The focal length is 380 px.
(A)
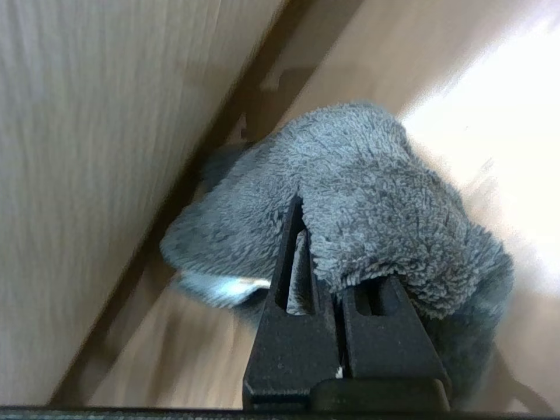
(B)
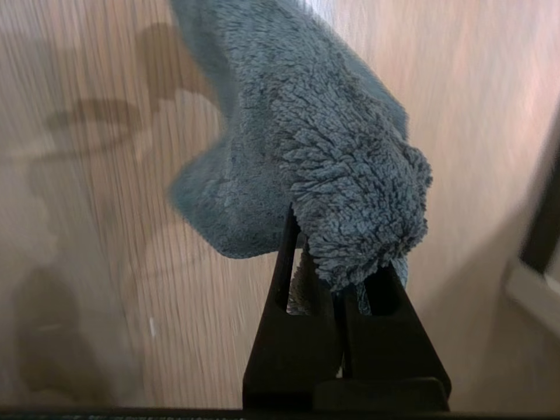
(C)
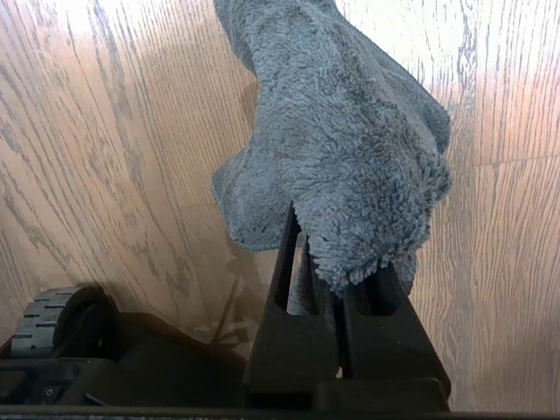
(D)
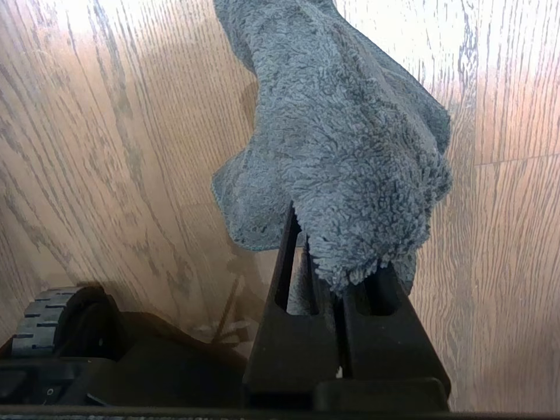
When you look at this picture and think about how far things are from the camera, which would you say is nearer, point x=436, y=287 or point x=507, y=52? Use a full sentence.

Of the two, point x=436, y=287 and point x=507, y=52, the one nearest the camera is point x=507, y=52.

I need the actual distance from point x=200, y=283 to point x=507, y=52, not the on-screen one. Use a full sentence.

Point x=200, y=283 and point x=507, y=52 are 0.470 m apart.

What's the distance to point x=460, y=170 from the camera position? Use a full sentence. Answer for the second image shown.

The depth of point x=460, y=170 is 0.484 m.

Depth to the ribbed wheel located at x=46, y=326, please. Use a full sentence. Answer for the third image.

In camera coordinates, the ribbed wheel located at x=46, y=326 has a depth of 0.446 m.

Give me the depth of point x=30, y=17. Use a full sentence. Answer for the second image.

Looking through the camera, point x=30, y=17 is about 0.286 m away.

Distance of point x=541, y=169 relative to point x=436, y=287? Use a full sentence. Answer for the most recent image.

Point x=541, y=169 lies at a distance from point x=436, y=287 of about 0.199 m.

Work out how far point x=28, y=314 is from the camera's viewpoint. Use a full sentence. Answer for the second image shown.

The estimated depth of point x=28, y=314 from the camera is 0.400 m.

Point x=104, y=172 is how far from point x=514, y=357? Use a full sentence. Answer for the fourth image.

The distance of point x=514, y=357 from point x=104, y=172 is about 0.643 m.

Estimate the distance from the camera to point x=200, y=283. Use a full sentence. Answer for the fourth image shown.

The distance from the camera to point x=200, y=283 is 0.532 m.

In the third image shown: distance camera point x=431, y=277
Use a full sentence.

The camera sees point x=431, y=277 at a depth of 0.500 m.

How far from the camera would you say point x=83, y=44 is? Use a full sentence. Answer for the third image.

Judging by eye, point x=83, y=44 is 0.425 m from the camera.

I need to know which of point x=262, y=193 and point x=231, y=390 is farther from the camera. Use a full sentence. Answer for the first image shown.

Between point x=262, y=193 and point x=231, y=390, the more distant from the lens is point x=231, y=390.

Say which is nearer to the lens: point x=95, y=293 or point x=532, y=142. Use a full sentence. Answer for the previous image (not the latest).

Of point x=95, y=293 and point x=532, y=142, the camera is closer to point x=532, y=142.

